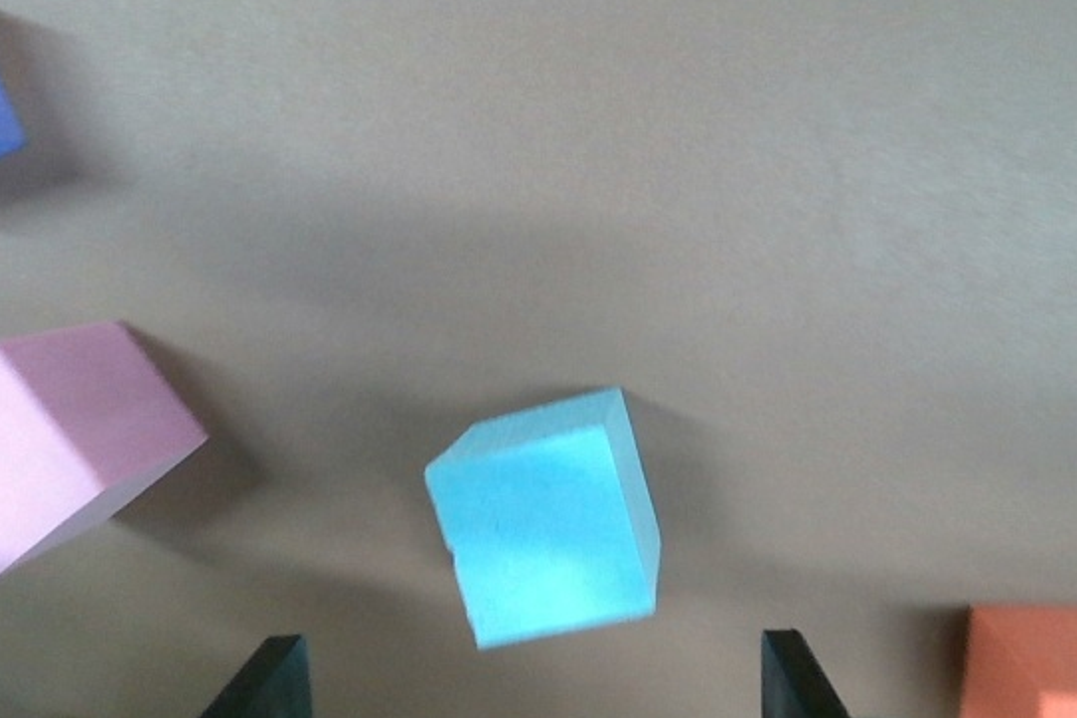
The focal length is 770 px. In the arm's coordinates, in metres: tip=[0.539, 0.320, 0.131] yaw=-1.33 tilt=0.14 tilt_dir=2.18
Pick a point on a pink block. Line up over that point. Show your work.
Pink block: at (64, 420)
Going straight down, the gripper lands at: (580, 526)
Error right in the image ≈ -0.178 m
Error up in the image ≈ 0.025 m
Image right, in the arm's axes = (cos(yaw), sin(yaw)) = (cos(-1.33), sin(-1.33)) = (0.238, -0.971)
Image up, in the arm's axes = (-sin(yaw), cos(yaw)) = (0.971, 0.238)
Move = error right * image right + error up * image up = -0.178 * (0.238, -0.971) + 0.025 * (0.971, 0.238) = (-0.018, 0.179) m
Target = tip + move = (0.539, 0.320) + (-0.018, 0.179) = (0.521, 0.499) m
Distance to move = sqrt((-0.018)^2 + 0.179^2) = 0.180 m
Lined up before moving (within 0.02 m)? 0.180 >= 0.02, so no
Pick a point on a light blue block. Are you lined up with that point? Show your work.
Light blue block: at (541, 500)
Going straight down, the gripper lands at: (580, 526)
Error right in the image ≈ -0.012 m
Error up in the image ≈ 0.008 m
Image right, in the arm's axes = (cos(yaw), sin(yaw)) = (cos(-1.33), sin(-1.33)) = (0.238, -0.971)
Image up, in the arm's axes = (-sin(yaw), cos(yaw)) = (0.971, 0.238)
Move = error right * image right + error up * image up = -0.012 * (0.238, -0.971) + 0.008 * (0.971, 0.238) = (0.005, 0.014) m
Target = tip + move = (0.539, 0.320) + (0.005, 0.014) = (0.544, 0.334) m
Distance to move = sqrt(0.005^2 + 0.014^2) = 0.015 m
Lined up (within 0.02 m)? 0.015 < 0.02, so yes
